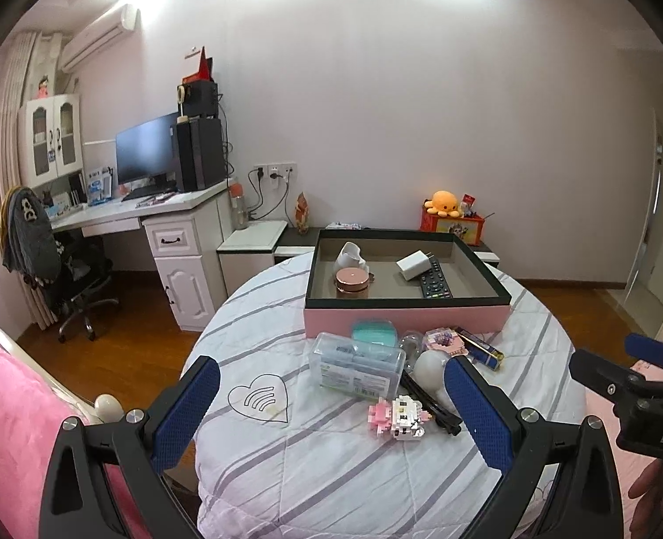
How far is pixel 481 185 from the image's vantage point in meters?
1.437

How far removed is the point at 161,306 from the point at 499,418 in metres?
1.921

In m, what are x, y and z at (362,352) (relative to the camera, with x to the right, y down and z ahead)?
(0.029, 0.076, 0.242)

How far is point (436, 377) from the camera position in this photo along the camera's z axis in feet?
0.757

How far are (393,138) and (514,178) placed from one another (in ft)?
2.781

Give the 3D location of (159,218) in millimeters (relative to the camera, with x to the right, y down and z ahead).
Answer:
(-780, -240, 1040)

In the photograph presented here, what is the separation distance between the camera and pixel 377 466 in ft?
0.608

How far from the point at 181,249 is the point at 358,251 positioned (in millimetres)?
990

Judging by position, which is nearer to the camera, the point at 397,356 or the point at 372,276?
the point at 397,356

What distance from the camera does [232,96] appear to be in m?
1.254

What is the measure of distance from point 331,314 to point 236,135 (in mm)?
1443

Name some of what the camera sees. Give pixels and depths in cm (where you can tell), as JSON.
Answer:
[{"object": "monitor", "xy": [146, 152], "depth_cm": 125.3}, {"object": "clear plastic box", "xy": [358, 364]}, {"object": "rose-gold round case", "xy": [351, 281], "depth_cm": 35.6}, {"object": "swivel chair", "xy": [67, 271]}, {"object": "pink-white brick toy", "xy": [400, 416], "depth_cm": 21.0}, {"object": "round quilt-covered table", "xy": [336, 464], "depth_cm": 18.8}]

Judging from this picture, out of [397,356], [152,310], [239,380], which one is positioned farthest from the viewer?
[152,310]

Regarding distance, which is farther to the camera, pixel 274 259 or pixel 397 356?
pixel 274 259

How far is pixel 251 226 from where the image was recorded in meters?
1.542

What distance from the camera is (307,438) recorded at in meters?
0.213

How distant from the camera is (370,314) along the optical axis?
1.053 feet

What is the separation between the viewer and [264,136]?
1.372 m
